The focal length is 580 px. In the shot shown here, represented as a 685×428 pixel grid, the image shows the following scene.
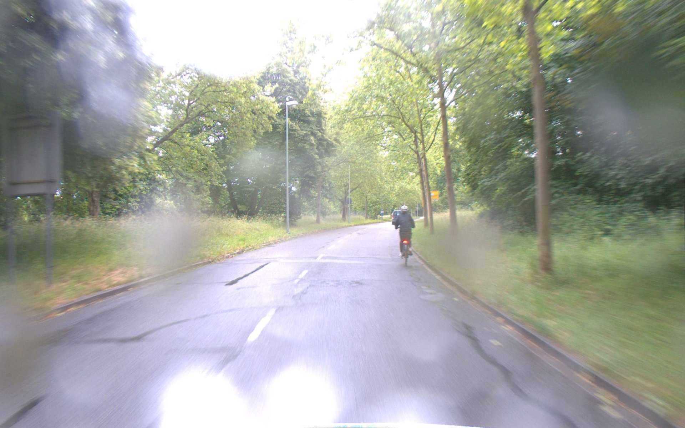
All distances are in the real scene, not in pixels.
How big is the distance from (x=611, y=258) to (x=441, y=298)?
3.97 m

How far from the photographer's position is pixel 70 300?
10.2 metres

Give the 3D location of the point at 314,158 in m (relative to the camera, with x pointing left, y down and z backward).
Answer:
(2.88, -4.23, -49.31)

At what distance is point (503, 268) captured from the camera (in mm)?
13399

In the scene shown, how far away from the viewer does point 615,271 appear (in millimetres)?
11399

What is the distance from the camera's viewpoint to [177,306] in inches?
393

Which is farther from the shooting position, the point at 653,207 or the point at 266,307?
the point at 653,207

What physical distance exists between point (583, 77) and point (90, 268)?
40.5ft

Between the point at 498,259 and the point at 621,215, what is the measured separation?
21.2ft

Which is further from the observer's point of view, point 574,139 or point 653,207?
point 574,139

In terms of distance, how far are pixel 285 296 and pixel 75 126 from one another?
25.5 ft

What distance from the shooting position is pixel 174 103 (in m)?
34.2

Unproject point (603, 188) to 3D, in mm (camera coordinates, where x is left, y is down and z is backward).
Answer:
(-9557, -782, -21554)

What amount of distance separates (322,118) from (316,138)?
5.79 feet

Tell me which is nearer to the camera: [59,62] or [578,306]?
[578,306]

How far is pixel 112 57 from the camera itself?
11.8 m

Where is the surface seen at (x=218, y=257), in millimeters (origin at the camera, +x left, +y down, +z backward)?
(4591, 1586, -20399)

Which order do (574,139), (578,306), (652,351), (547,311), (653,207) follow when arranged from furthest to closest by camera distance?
(574,139) > (653,207) > (578,306) > (547,311) > (652,351)

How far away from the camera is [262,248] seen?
89.6ft

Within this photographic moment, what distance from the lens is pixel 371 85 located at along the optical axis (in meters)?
28.7

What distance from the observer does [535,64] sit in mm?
10682

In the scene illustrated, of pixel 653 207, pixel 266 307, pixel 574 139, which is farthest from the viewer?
pixel 574 139

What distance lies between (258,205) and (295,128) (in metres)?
8.89
